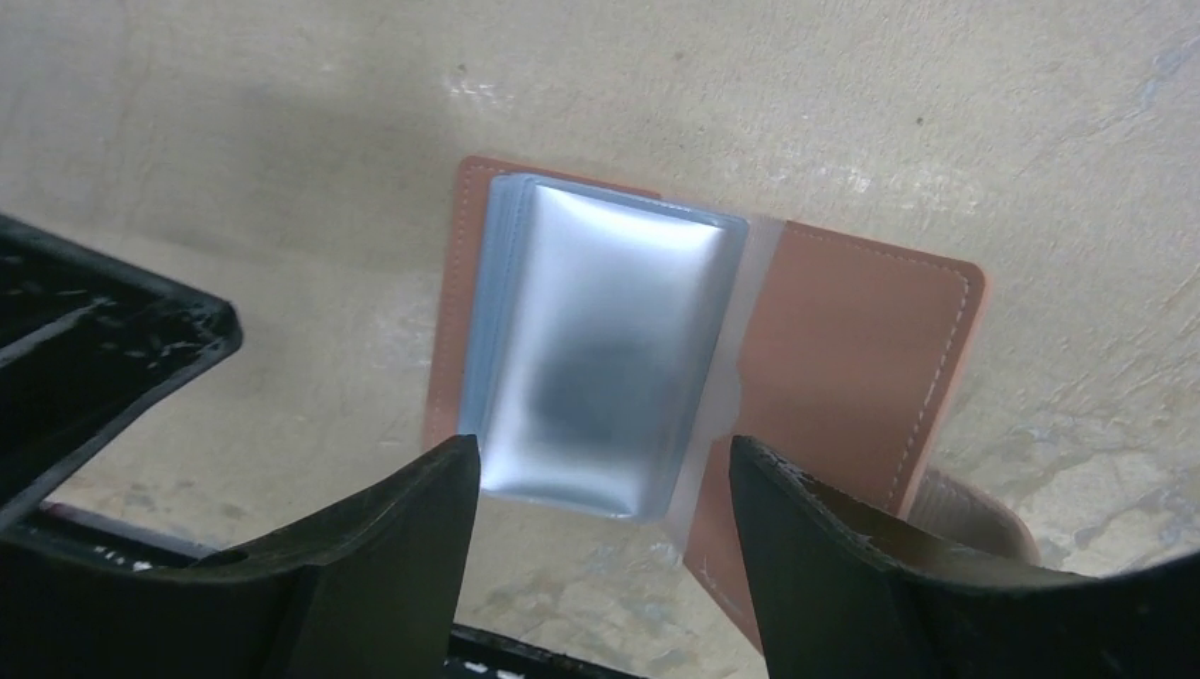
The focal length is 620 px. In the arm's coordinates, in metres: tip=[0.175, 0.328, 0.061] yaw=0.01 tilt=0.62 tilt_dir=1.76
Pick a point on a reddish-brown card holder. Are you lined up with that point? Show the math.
Reddish-brown card holder: pixel (849, 354)
Where the gripper would land, going straight down: (618, 415)
Gap right in the picture ≈ 0.054 m
Gap up in the picture ≈ 0.026 m
Picture right, in the arm's axes = (cos(yaw), sin(yaw)) = (cos(0.01), sin(0.01)) = (1.000, 0.010)
Picture up, in the arm's axes = (-sin(yaw), cos(yaw)) = (-0.010, 1.000)
Move = gap right × picture right + gap up × picture up = 0.054 × (1.000, 0.010) + 0.026 × (-0.010, 1.000) = (0.054, 0.027) m
Target = tip + move = (0.175, 0.328) + (0.054, 0.027) = (0.229, 0.355) m
Length of the move = √(0.054² + 0.027²) = 0.060 m
Lined up (within 0.02 m)? 0.060 ≥ 0.02, so no
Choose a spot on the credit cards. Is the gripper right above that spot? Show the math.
Credit cards: pixel (609, 340)
Where the gripper would land, going straight down: (618, 415)
Gap right in the picture ≈ -0.003 m
Gap up in the picture ≈ 0.022 m
Picture right, in the arm's axes = (cos(yaw), sin(yaw)) = (cos(0.01), sin(0.01)) = (1.000, 0.010)
Picture up, in the arm's axes = (-sin(yaw), cos(yaw)) = (-0.010, 1.000)
Move = gap right × picture right + gap up × picture up = -0.003 × (1.000, 0.010) + 0.022 × (-0.010, 1.000) = (-0.003, 0.022) m
Target = tip + move = (0.175, 0.328) + (-0.003, 0.022) = (0.172, 0.350) m
Length of the move = √((-0.003)² + 0.022²) = 0.022 m
Lined up (within 0.02 m)? 0.022 ≥ 0.02, so no
